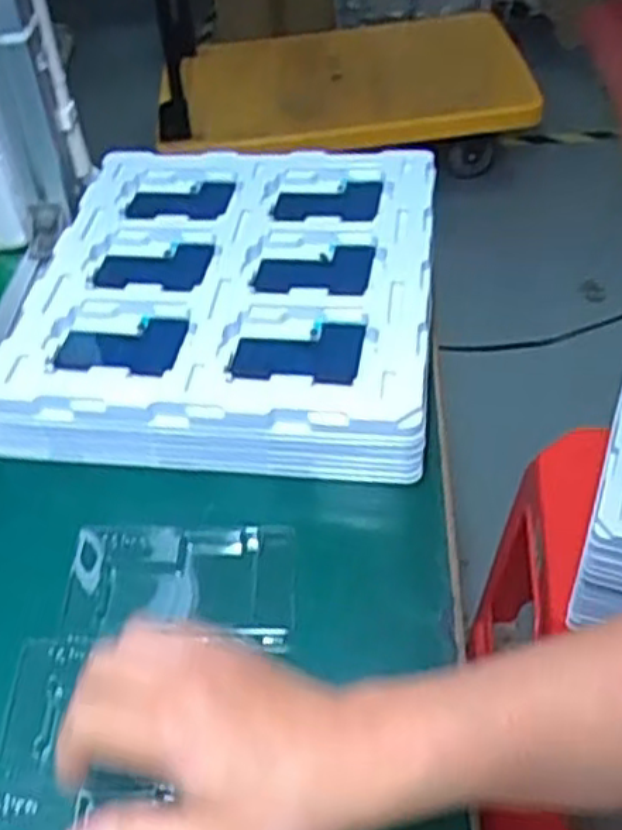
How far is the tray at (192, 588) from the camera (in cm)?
51.1
